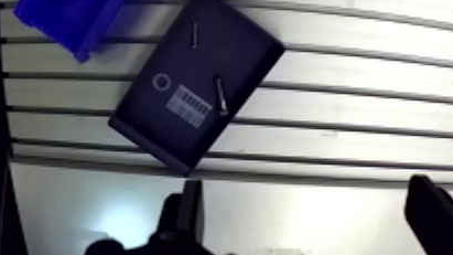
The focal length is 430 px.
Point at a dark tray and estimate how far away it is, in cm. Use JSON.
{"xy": [236, 46], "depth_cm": 50.8}
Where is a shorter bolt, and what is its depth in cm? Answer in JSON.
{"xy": [195, 35], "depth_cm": 50.1}
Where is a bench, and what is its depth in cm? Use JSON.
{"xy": [408, 93], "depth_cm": 52.4}
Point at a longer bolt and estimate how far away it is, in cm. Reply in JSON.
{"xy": [220, 94], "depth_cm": 52.0}
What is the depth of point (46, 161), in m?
0.577
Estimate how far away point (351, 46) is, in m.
0.505
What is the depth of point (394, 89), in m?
0.522
